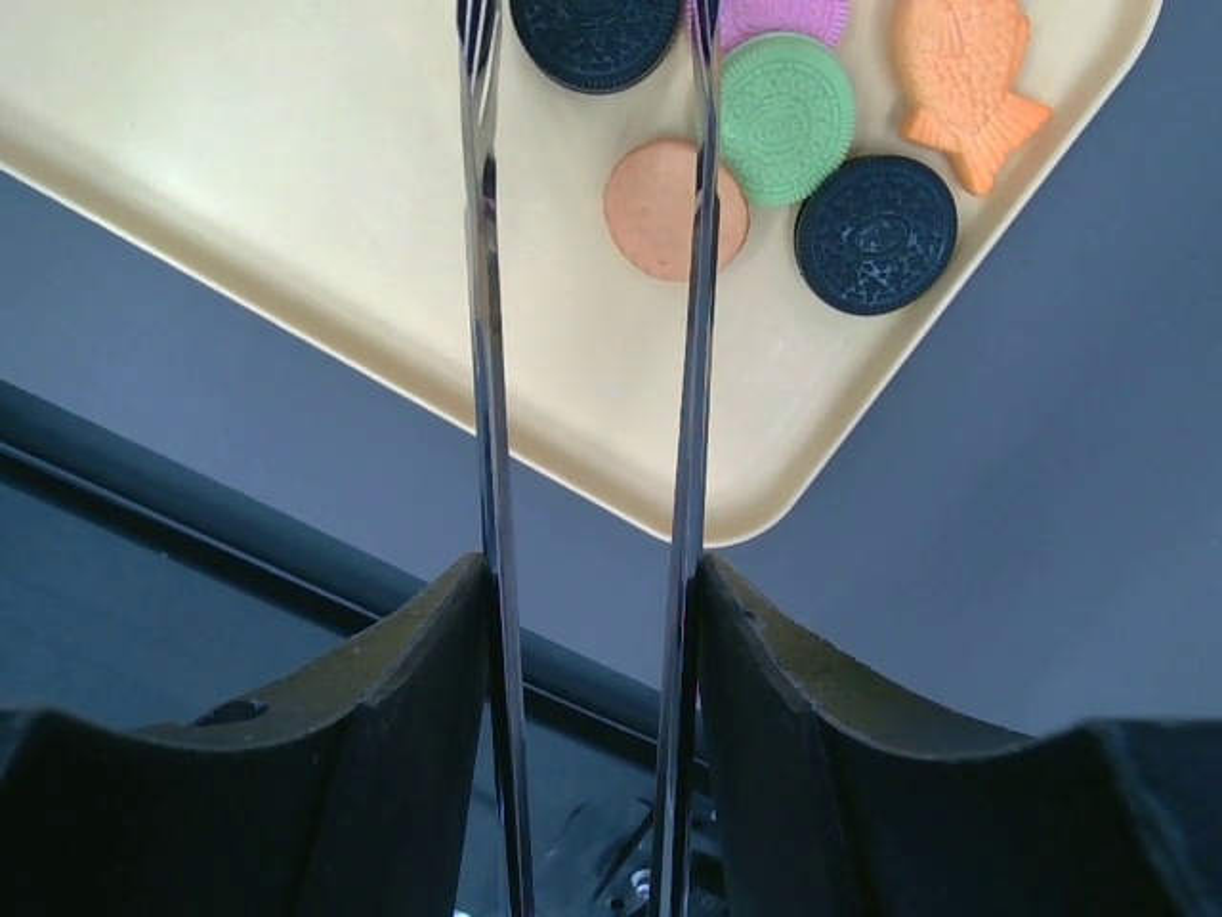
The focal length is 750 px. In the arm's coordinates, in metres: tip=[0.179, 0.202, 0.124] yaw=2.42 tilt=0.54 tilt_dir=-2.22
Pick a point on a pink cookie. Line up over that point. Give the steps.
Pink cookie: at (736, 33)
Spot straight below the gripper: (610, 414)
Gap right in the image ≈ 0.033 m
Gap up in the image ≈ 0.113 m
Image right, in the arm's axes = (cos(yaw), sin(yaw)) = (cos(2.42), sin(2.42)) = (-0.751, 0.661)
Image up, in the arm's axes = (-sin(yaw), cos(yaw)) = (-0.661, -0.751)
Move = gap right × image right + gap up × image up = 0.033 × (-0.751, 0.661) + 0.113 × (-0.661, -0.751) = (-0.099, -0.063) m
Target = tip + move = (0.179, 0.202) + (-0.099, -0.063) = (0.080, 0.139) m
Length of the move = √((-0.099)² + (-0.063)²) = 0.117 m
Lined up to begin with (within 0.02 m)? 0.117 ≥ 0.02, so no
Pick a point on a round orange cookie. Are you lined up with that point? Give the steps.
Round orange cookie: at (652, 186)
Spot straight below the gripper: (610, 414)
Gap right in the image ≈ 0.011 m
Gap up in the image ≈ 0.074 m
Image right, in the arm's axes = (cos(yaw), sin(yaw)) = (cos(2.42), sin(2.42)) = (-0.751, 0.661)
Image up, in the arm's axes = (-sin(yaw), cos(yaw)) = (-0.661, -0.751)
Move = gap right × image right + gap up × image up = 0.011 × (-0.751, 0.661) + 0.074 × (-0.661, -0.751) = (-0.057, -0.048) m
Target = tip + move = (0.179, 0.202) + (-0.057, -0.048) = (0.122, 0.154) m
Length of the move = √((-0.057)² + (-0.048)²) = 0.075 m
Lined up (within 0.02 m)? 0.075 ≥ 0.02, so no
